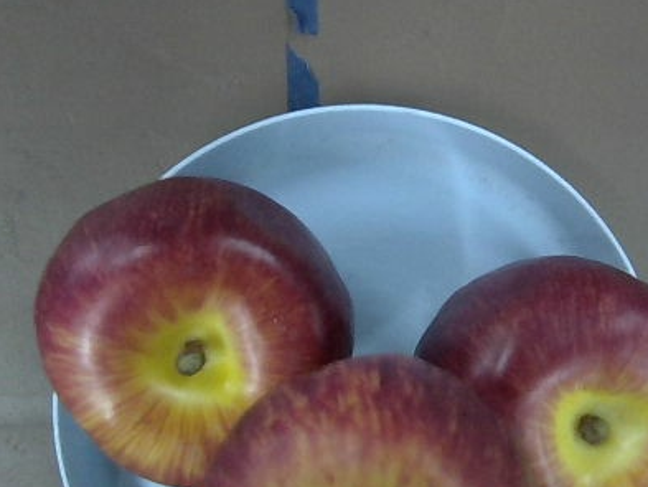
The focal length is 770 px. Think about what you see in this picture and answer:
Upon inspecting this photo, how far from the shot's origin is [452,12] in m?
0.24

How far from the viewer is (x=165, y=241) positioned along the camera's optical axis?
0.579 feet

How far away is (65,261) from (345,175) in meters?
0.09

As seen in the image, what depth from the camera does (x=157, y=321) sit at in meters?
0.17

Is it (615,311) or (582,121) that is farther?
(582,121)

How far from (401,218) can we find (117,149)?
0.09 metres

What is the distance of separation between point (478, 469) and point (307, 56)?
152 mm

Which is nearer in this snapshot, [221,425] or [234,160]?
[221,425]

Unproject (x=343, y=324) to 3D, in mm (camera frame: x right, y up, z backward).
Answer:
(5, -20, -188)

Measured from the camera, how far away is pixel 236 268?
0.572 feet

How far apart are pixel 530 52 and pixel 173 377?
14.9 centimetres

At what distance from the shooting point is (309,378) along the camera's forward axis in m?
0.14

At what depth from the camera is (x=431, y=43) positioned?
0.783 feet

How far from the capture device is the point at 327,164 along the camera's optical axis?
0.757 feet

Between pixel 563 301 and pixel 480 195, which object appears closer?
pixel 563 301

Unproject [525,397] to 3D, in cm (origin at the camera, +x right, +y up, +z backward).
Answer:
(4.7, -3.6, -17.8)

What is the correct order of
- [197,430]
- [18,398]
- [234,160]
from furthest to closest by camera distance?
[18,398]
[234,160]
[197,430]

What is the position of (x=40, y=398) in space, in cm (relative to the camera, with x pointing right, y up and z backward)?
(-9.1, -5.0, -25.0)

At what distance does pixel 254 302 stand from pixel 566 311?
0.243 ft

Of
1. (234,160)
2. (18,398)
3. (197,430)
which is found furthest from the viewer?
(18,398)

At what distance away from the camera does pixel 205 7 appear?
0.24m

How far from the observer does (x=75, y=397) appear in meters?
0.18
